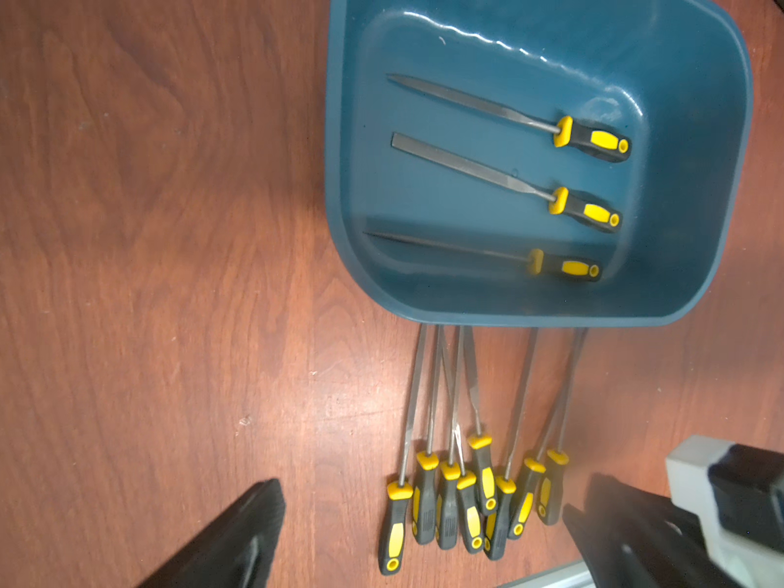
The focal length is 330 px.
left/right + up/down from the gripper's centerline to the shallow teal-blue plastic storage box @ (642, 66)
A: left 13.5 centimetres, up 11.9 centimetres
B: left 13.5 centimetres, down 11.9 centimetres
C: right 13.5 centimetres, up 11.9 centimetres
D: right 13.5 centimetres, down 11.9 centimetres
C
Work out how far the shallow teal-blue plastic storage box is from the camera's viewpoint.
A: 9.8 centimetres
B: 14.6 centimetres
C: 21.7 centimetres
C
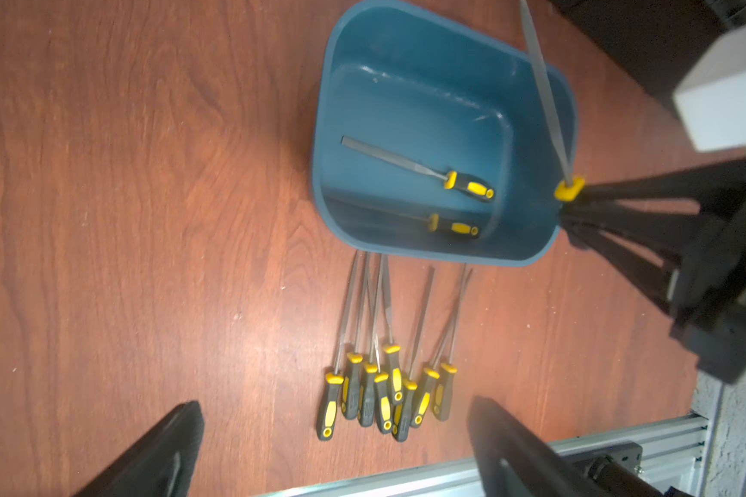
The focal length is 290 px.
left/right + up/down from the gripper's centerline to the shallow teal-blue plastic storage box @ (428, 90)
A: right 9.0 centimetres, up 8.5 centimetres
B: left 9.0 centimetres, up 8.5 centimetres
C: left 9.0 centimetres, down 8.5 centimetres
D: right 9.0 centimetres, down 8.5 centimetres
A
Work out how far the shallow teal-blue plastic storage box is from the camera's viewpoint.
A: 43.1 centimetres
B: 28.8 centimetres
B
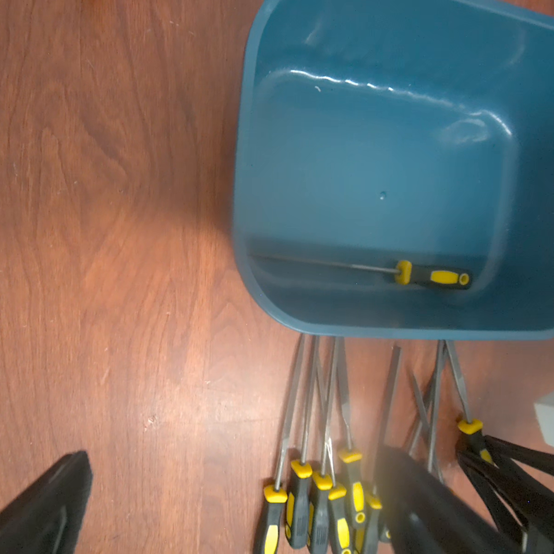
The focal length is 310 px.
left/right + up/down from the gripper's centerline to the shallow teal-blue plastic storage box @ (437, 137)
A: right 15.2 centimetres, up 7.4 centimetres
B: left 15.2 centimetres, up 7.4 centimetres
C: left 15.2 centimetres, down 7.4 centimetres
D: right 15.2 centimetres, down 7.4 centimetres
A
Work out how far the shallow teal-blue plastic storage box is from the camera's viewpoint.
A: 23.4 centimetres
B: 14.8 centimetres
A
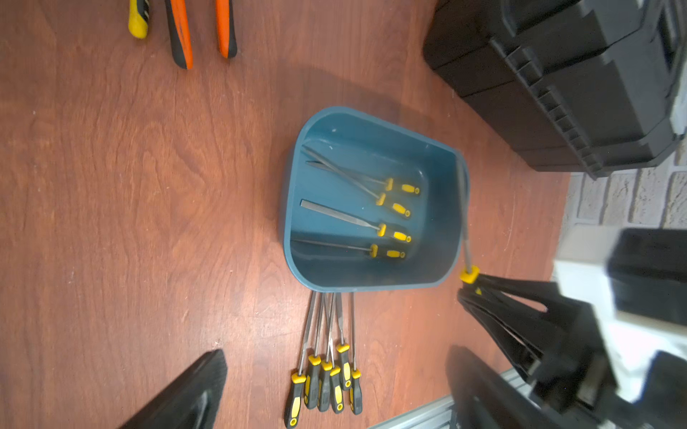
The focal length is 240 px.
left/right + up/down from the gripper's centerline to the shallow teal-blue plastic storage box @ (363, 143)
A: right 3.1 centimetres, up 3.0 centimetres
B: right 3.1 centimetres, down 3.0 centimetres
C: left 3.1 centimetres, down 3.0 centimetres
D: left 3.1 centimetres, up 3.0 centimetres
A
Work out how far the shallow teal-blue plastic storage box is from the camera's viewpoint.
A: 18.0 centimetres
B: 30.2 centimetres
B
